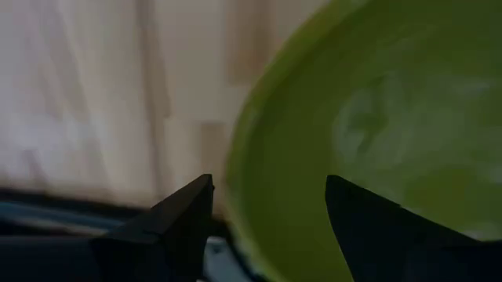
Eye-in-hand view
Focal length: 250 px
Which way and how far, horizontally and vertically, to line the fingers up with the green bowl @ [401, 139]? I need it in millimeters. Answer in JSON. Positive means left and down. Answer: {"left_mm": -87, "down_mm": -1}
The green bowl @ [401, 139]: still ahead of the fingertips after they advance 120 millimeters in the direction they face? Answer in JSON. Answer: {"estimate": false}
